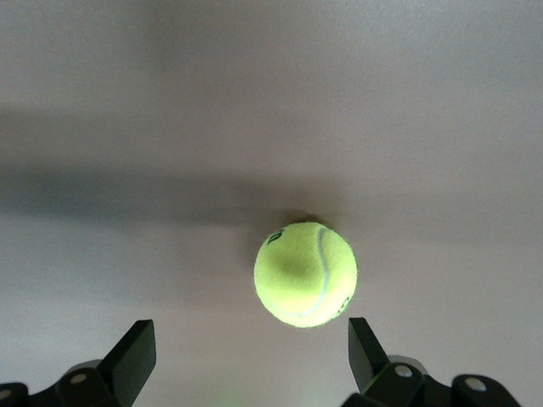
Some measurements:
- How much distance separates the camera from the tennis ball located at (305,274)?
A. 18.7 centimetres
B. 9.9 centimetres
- A.
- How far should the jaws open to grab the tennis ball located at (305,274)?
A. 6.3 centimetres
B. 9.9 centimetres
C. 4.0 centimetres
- A.
